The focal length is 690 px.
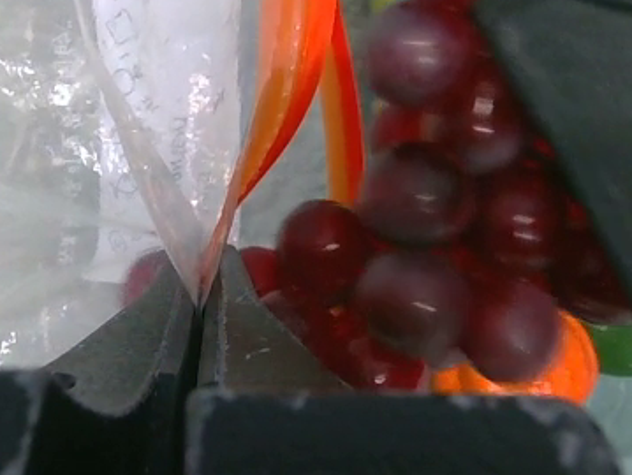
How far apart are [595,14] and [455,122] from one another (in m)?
0.030

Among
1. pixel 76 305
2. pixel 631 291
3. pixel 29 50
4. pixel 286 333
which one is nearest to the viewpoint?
pixel 286 333

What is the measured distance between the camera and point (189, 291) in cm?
11.2

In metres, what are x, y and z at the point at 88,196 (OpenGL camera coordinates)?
(-0.101, 0.018, -0.298)

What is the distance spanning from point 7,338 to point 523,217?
9.32 inches

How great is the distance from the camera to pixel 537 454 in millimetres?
33

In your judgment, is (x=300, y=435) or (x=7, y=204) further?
(x=7, y=204)

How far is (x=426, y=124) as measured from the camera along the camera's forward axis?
138 mm

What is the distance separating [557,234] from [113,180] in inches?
8.55

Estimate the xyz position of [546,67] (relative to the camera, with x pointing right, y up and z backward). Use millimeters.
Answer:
(39, 29, -121)

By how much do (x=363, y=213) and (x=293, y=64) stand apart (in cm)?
3.4

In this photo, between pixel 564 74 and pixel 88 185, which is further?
pixel 88 185

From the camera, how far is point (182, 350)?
3.45 inches

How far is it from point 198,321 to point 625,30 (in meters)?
0.084

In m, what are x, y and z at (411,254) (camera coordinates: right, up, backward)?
(0.018, -0.003, -0.139)

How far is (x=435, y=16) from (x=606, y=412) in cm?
36.2

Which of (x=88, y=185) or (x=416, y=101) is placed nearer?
(x=416, y=101)

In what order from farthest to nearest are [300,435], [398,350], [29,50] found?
[29,50] > [398,350] > [300,435]

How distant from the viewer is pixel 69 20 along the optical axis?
28.4 centimetres

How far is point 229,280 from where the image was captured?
0.118 m

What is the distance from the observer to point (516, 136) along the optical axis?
13.0cm

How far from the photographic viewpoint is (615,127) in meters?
0.119

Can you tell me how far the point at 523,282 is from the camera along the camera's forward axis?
139mm
